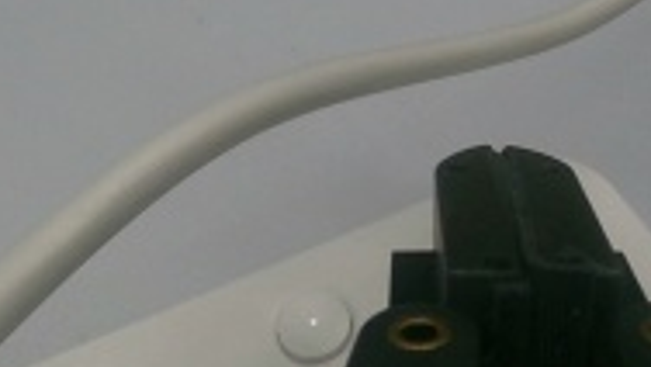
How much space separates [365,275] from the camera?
0.510 feet

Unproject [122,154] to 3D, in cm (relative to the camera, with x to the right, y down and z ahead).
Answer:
(-5.5, -0.8, 21.7)

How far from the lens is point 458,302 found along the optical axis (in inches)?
2.93

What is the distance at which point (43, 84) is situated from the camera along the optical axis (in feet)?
0.77

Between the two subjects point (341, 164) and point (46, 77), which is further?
point (46, 77)

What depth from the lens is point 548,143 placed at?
0.698 feet

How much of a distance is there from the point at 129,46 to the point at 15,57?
0.03 meters

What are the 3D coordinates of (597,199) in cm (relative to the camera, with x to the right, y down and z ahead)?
(6.1, 0.3, 16.3)

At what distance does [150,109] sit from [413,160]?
7.9 centimetres

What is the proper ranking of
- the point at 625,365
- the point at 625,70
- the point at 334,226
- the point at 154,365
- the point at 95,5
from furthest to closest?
the point at 95,5 > the point at 625,70 > the point at 334,226 > the point at 154,365 > the point at 625,365

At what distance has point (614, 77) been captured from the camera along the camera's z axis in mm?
226

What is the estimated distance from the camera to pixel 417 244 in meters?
0.16

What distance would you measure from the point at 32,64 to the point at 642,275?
186 mm

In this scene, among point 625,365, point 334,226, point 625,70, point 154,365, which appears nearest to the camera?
point 625,365

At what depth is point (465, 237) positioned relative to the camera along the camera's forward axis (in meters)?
0.08

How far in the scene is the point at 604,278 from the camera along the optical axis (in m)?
0.07

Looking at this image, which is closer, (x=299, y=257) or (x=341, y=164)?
(x=299, y=257)

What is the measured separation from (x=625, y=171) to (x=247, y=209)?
10.6cm

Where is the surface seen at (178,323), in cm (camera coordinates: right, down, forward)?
(-2.8, 2.7, 15.2)

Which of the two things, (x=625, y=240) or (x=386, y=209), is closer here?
(x=625, y=240)

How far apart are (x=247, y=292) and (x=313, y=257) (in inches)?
0.59

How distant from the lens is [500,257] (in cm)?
7.6

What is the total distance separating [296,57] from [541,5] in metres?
0.09
